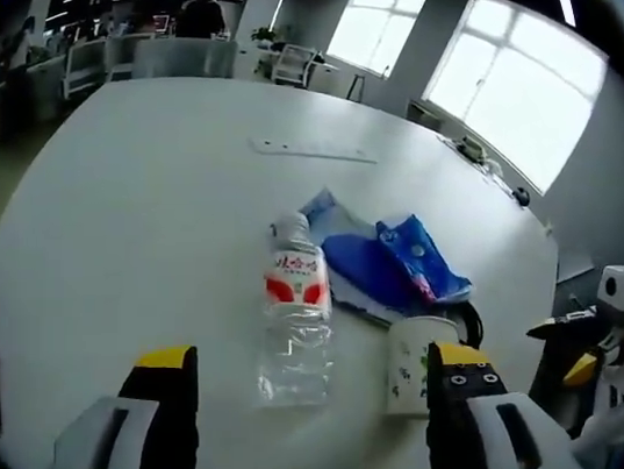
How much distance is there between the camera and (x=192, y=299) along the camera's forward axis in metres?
0.190

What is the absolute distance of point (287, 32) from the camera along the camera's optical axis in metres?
4.276

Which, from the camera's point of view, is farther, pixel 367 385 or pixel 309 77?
pixel 309 77

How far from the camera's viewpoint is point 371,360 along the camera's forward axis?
0.202 meters

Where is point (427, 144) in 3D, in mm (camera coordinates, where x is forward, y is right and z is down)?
(967, 515, -404)

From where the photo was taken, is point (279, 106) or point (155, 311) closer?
point (155, 311)

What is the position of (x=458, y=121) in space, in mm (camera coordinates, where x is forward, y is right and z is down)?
(2067, 1547, -1203)

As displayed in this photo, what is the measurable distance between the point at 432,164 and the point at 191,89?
819 mm

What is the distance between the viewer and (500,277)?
15.61 inches

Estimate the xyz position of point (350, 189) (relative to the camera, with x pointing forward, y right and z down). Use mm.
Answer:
(411, 65, -77)

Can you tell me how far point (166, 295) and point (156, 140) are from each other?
30.2 cm

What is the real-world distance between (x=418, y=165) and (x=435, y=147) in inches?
19.30

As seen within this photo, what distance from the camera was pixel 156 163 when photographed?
0.979ft

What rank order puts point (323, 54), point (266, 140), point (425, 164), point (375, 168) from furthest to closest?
point (323, 54) → point (425, 164) → point (375, 168) → point (266, 140)

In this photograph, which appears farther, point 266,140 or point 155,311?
point 266,140

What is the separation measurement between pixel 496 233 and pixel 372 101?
3064mm

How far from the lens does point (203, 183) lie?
11.84 inches

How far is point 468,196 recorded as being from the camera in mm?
676

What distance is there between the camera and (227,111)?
50.6cm

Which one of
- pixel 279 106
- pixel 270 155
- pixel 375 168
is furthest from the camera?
pixel 279 106

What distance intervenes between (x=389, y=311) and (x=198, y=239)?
8.42 inches

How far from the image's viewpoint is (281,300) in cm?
16.1

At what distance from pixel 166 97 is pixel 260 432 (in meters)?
0.717
